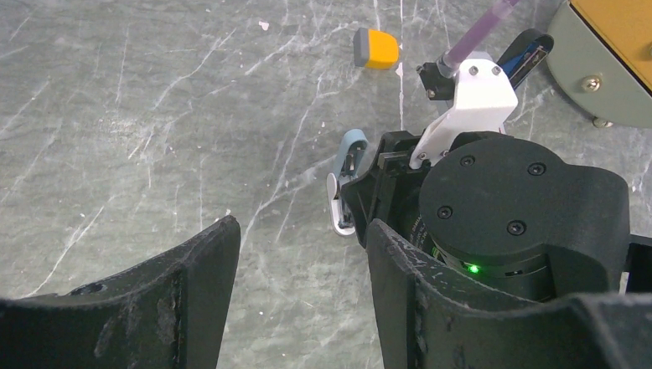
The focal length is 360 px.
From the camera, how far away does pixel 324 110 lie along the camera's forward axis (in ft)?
1.364

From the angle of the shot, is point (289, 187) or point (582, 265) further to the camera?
point (289, 187)

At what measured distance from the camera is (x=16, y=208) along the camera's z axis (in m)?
0.298

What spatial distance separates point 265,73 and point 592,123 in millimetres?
507

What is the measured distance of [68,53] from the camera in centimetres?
33.9

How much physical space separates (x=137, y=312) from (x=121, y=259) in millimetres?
295

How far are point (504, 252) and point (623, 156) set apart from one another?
601 mm

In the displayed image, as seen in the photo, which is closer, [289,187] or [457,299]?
[457,299]

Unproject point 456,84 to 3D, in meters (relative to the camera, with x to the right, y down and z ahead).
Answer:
(0.077, -0.059, 0.215)

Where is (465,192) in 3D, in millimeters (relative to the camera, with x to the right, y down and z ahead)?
(57, 3, 149)

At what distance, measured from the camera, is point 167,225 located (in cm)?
33.4

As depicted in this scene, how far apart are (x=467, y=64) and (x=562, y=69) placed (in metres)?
0.391

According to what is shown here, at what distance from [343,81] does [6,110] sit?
0.334 m

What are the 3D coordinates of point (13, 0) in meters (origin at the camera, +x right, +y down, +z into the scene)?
(-0.299, -0.176, 0.334)

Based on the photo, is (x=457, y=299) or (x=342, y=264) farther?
(x=342, y=264)

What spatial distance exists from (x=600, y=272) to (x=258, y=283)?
28.5cm

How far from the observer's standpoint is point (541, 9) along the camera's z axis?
589 millimetres

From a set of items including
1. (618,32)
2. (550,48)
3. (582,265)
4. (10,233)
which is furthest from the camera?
(618,32)

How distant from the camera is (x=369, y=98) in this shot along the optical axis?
44.0 cm

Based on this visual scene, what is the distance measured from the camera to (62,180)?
314 millimetres

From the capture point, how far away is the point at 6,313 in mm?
40

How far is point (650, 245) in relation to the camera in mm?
176

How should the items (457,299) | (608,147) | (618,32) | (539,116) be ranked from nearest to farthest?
(457,299) < (618,32) < (539,116) < (608,147)
